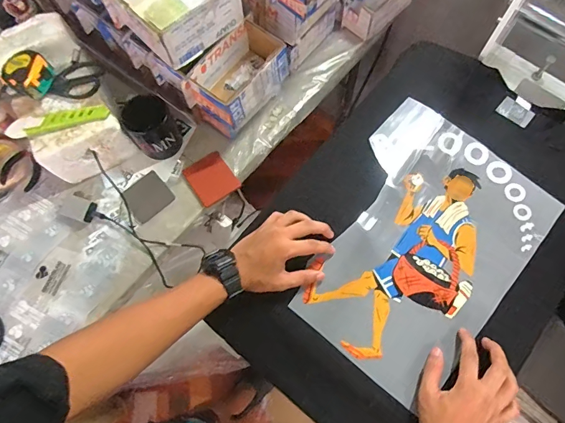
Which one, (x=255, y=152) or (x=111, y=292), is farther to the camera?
(x=255, y=152)

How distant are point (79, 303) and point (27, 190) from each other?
25.2cm

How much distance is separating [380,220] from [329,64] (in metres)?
0.42

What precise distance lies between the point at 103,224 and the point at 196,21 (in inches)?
15.38

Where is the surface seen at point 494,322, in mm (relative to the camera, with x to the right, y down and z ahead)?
(288, 151, 508)

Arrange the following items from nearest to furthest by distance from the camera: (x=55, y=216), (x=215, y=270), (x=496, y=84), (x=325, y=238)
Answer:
(x=215, y=270) → (x=325, y=238) → (x=496, y=84) → (x=55, y=216)

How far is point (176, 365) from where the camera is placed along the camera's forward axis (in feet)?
2.59

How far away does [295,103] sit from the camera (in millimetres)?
804

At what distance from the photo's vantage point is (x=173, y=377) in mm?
794

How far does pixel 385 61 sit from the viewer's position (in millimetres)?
1008

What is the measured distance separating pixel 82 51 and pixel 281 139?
38.9 cm

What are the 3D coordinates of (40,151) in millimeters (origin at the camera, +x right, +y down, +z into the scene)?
(-398, -99, 654)

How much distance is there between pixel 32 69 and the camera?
0.64 m

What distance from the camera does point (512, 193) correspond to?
565 mm

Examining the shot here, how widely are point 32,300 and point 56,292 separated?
0.04 m

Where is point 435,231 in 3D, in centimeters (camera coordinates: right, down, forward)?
(22.5, 3.0, 55.2)

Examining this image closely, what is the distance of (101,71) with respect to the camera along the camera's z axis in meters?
0.69

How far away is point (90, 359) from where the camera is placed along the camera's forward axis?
37.8cm

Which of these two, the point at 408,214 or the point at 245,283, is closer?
the point at 245,283

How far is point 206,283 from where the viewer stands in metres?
0.47

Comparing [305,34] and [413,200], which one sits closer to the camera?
[413,200]

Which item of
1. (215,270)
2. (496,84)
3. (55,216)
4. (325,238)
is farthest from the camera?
(55,216)

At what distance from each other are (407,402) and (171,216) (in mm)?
495
